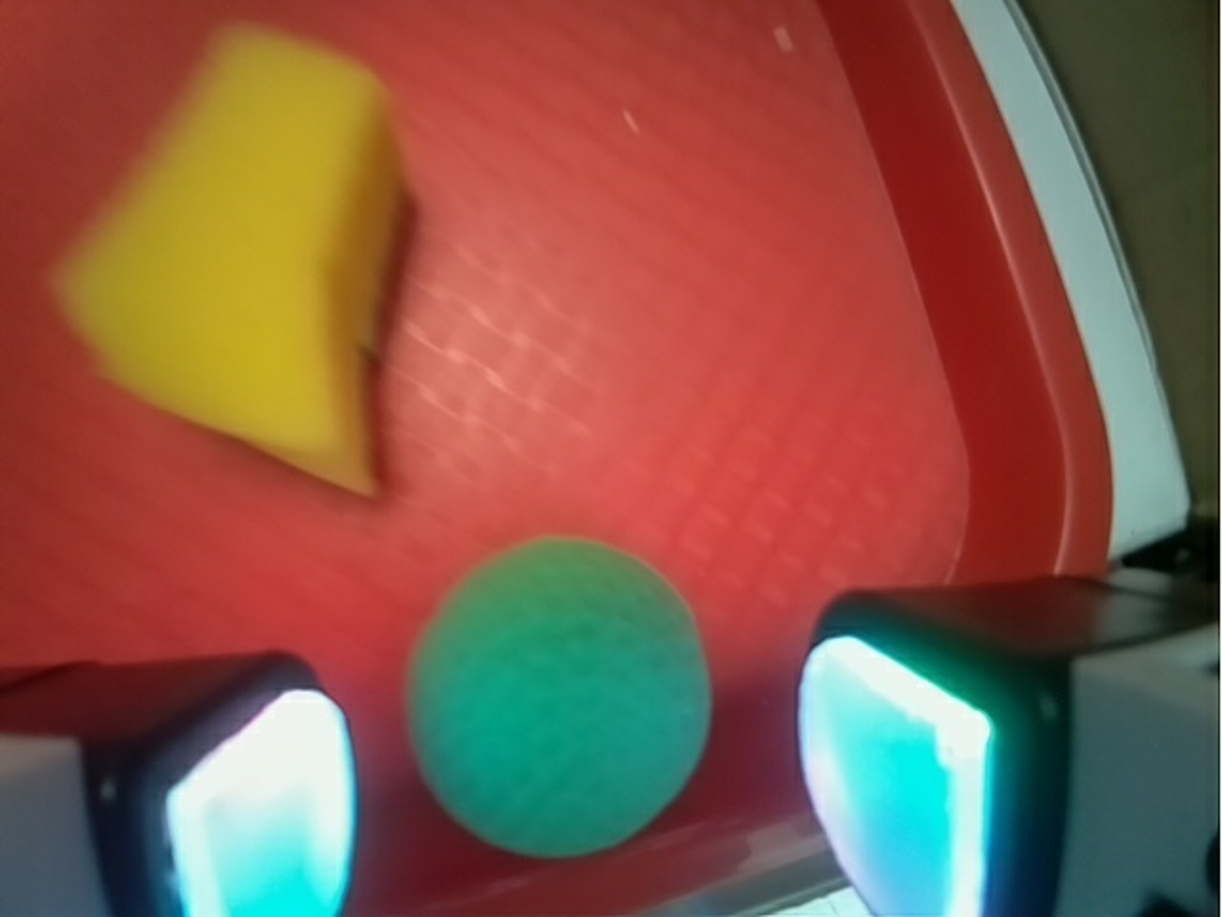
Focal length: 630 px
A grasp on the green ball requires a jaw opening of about 3.9 cm.
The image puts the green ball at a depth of 7.6 cm.
